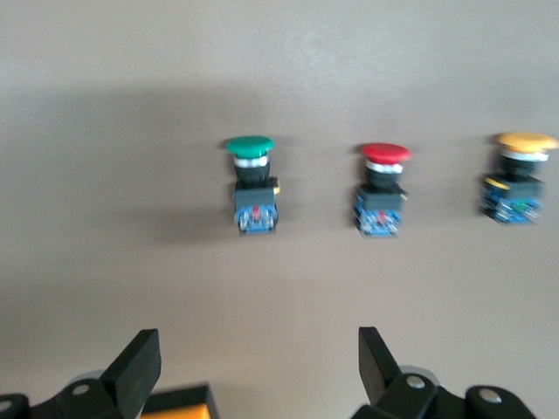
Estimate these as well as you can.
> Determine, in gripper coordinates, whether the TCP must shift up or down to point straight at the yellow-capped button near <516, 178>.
up
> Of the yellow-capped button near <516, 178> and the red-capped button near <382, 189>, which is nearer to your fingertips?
the red-capped button
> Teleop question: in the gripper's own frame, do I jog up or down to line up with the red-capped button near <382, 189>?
up
